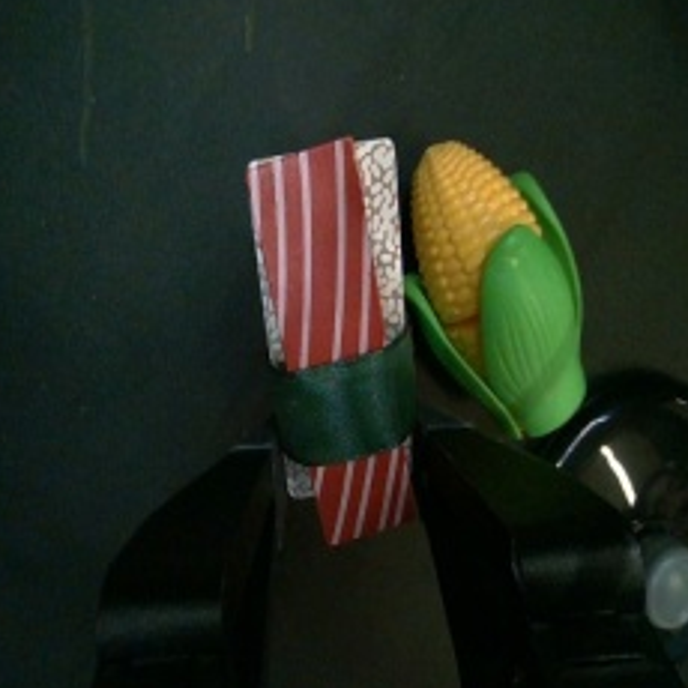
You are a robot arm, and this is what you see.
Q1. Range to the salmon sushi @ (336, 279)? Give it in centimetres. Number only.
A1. 10.4

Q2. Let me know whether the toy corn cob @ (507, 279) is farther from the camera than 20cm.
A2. Nope.

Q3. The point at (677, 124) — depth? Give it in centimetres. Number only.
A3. 17.7

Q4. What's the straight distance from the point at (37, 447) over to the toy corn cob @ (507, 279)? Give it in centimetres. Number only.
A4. 15.8

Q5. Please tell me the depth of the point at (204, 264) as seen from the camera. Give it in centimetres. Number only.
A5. 15.4

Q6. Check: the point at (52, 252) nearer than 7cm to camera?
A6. Nope.

